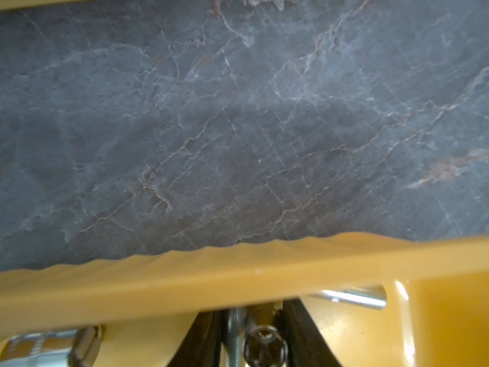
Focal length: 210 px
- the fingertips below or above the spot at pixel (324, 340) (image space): Above.
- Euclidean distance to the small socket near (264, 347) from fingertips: 0.024 m.
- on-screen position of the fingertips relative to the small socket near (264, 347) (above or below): Above.
